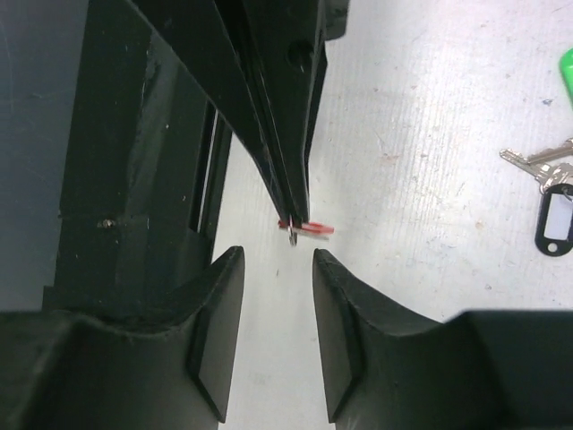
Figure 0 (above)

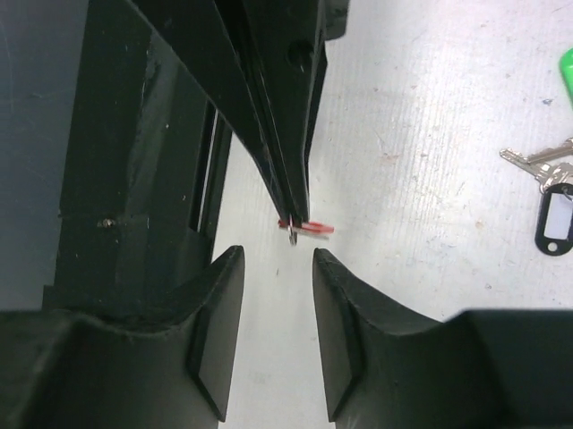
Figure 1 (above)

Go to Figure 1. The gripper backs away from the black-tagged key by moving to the left.
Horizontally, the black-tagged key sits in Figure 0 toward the right.
